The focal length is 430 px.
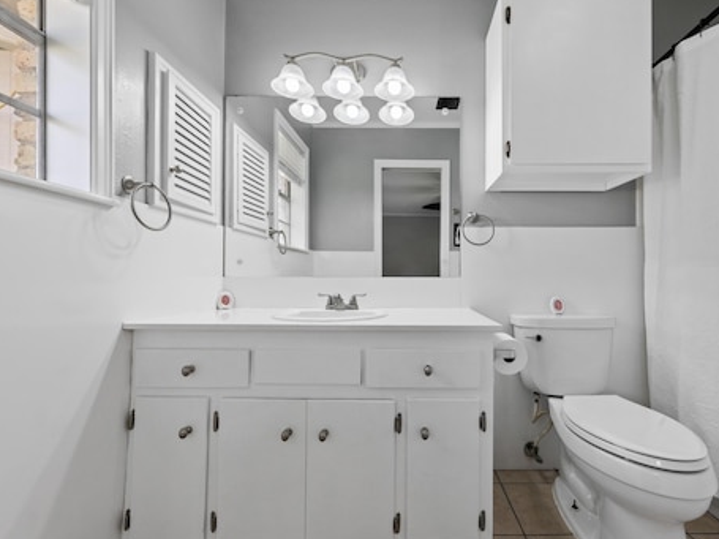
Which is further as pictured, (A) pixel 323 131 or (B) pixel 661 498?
(A) pixel 323 131

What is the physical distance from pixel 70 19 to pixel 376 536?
1818mm

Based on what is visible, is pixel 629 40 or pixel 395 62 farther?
pixel 395 62

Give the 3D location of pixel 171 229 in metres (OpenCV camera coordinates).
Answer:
(-0.70, -0.15, 1.76)

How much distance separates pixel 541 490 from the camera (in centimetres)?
182

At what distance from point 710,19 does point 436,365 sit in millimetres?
1668

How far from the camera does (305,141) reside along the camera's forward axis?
6.90 feet

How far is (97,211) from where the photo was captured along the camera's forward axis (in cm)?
139

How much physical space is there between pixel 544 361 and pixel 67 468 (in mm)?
1649

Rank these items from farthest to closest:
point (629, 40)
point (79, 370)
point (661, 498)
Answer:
point (629, 40) > point (79, 370) > point (661, 498)

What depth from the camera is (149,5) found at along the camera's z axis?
1651 millimetres

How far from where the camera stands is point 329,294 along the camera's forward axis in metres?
2.07

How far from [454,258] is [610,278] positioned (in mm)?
767

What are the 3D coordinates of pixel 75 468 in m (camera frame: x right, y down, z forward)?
(-0.77, 0.55, 1.31)

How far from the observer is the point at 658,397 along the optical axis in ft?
5.91

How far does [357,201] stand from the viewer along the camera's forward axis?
206 centimetres

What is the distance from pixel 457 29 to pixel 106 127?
1.59m

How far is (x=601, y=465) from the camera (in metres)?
1.25

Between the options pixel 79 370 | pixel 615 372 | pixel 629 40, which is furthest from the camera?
pixel 615 372

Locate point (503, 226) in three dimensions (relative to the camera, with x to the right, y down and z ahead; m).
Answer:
(0.71, -0.21, 2.04)

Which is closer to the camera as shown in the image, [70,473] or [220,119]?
[70,473]

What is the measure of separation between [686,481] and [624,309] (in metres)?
1.03

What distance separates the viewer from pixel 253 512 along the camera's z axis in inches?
56.6
